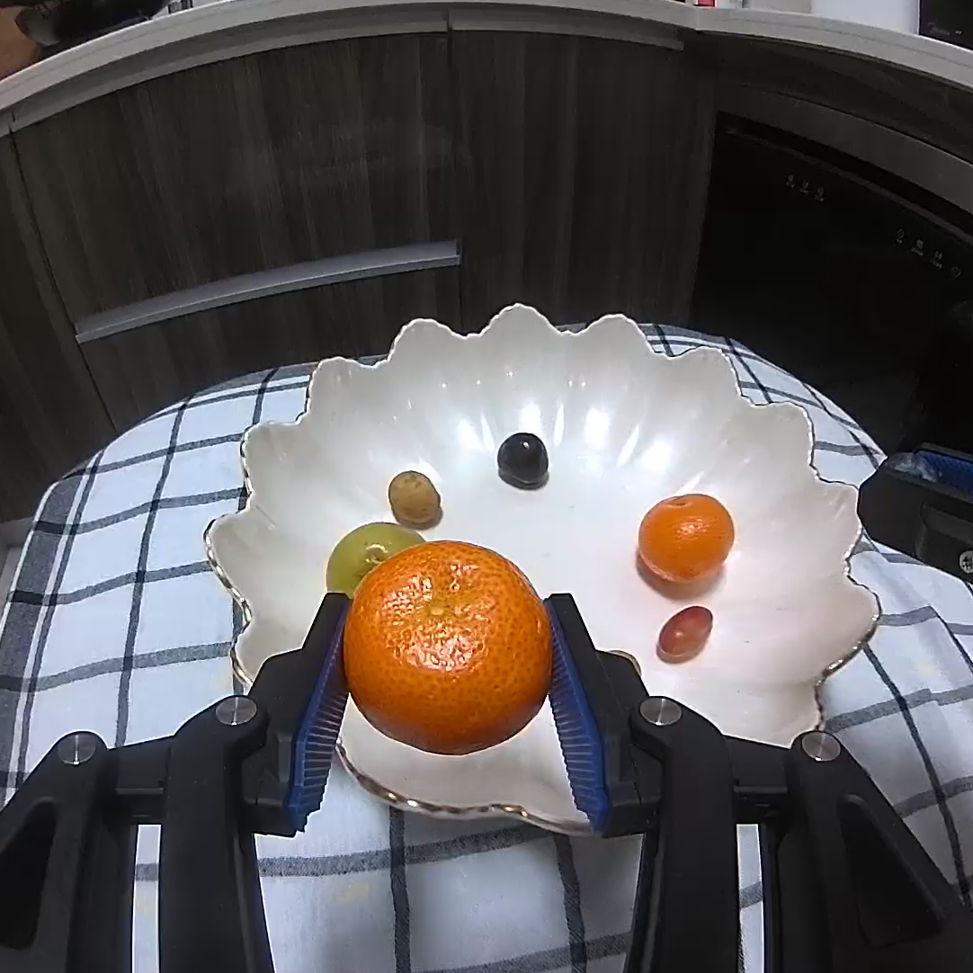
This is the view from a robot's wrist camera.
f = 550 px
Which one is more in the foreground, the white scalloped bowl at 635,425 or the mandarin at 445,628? the mandarin
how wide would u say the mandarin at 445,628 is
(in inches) about 1.6 in
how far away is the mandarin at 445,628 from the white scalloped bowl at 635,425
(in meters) about 0.247 m
